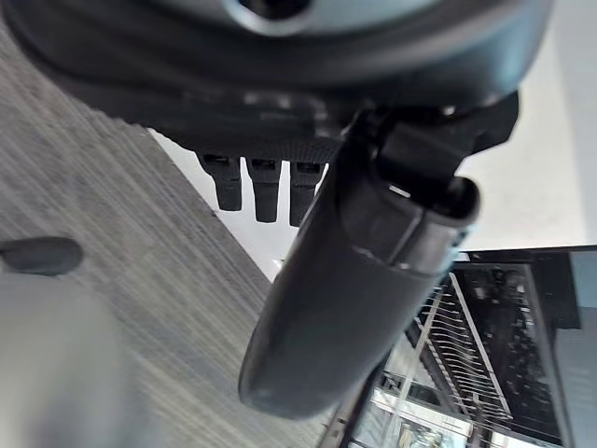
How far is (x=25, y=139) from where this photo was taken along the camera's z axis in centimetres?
48.5

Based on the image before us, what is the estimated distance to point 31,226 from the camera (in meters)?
0.486

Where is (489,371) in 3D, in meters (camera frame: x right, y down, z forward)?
(0.354, 0.273, 0.561)

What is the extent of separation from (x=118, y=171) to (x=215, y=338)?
42.8 centimetres

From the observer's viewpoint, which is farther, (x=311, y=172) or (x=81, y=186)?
(x=81, y=186)

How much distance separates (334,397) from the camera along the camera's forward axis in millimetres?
78

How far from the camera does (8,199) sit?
46.9 cm

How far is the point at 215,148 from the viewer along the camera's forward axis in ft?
0.288

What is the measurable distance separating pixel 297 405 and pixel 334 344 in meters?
0.027

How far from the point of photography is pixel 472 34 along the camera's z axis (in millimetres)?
39

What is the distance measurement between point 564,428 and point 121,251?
0.958 m

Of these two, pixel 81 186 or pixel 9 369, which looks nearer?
pixel 9 369

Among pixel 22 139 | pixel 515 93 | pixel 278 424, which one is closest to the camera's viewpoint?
pixel 515 93

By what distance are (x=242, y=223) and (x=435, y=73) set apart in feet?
2.364

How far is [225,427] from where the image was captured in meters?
0.693

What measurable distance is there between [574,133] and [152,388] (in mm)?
773

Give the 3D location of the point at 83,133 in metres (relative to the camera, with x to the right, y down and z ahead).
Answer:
(-0.436, -0.193, 0.540)

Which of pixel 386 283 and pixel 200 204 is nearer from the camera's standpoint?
pixel 386 283

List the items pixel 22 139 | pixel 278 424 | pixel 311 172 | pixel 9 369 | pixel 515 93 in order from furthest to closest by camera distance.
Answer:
pixel 278 424 > pixel 22 139 > pixel 9 369 > pixel 311 172 > pixel 515 93

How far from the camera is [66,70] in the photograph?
45mm

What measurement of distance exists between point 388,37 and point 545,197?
321mm

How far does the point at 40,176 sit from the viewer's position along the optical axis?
49.7 cm

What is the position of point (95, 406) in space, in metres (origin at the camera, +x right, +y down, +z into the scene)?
(-0.163, 0.130, 0.212)
